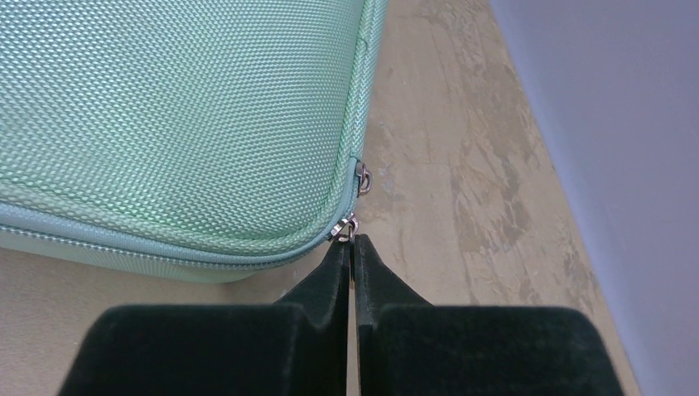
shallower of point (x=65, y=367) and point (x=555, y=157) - point (x=65, y=367)
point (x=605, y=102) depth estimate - 35.5 cm
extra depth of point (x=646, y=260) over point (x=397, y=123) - 6.6 cm
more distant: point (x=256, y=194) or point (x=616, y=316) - point (x=616, y=316)
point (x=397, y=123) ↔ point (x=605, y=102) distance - 23.6 cm
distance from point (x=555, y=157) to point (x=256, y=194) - 37.2 cm
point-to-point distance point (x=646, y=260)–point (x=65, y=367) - 45.6 cm
